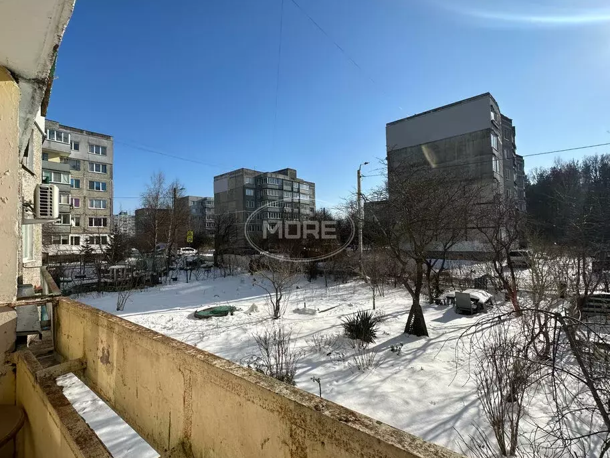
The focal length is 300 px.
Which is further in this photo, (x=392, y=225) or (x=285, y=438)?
(x=392, y=225)

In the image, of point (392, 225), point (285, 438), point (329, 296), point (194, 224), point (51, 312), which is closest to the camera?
point (285, 438)

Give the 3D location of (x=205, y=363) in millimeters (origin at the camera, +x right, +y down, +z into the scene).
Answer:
(-393, 524, 1161)

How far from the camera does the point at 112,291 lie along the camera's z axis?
1237 cm

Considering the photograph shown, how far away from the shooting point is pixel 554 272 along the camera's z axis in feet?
23.6

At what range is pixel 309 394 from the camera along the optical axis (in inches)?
36.1

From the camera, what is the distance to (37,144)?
237 inches

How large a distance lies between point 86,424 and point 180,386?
72cm

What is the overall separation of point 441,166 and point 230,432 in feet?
95.7

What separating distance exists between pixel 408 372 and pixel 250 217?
3344cm

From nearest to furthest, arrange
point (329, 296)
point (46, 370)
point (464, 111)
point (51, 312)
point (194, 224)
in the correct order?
point (46, 370)
point (51, 312)
point (329, 296)
point (464, 111)
point (194, 224)

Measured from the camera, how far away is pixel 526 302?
7359 millimetres

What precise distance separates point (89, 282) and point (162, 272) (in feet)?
13.2

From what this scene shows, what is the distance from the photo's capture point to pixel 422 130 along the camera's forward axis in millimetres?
28619

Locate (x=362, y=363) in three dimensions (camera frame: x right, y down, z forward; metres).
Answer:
(1.05, 2.49, 5.54)

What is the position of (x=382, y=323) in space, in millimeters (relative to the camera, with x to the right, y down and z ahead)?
(2175, 2641, 8444)

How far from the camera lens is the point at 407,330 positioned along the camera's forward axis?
7.44 m

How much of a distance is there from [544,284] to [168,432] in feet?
25.5

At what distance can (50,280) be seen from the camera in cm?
469

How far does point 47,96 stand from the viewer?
12.9ft

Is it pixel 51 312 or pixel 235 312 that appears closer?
pixel 51 312

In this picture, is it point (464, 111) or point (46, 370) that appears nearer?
point (46, 370)

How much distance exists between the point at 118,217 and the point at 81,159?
7.54 meters
